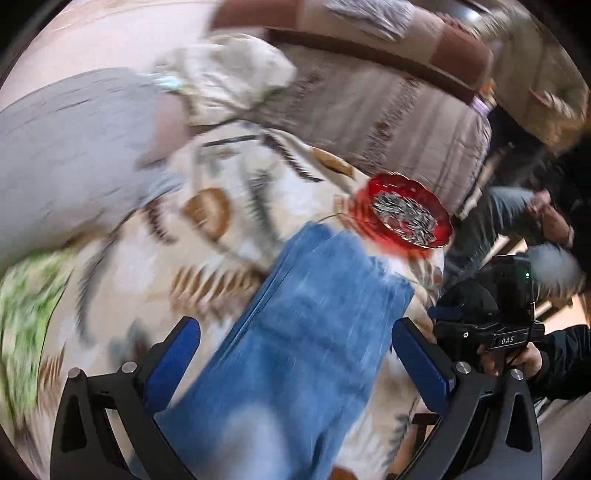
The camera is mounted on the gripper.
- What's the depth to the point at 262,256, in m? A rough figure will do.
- 0.34m.
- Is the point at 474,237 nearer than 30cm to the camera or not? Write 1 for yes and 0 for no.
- 0
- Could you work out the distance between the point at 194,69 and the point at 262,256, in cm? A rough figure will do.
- 59cm.
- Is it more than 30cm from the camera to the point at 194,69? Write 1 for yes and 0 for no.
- 1
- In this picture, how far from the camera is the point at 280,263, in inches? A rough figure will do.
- 11in.
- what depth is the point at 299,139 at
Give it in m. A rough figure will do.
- 0.57m.
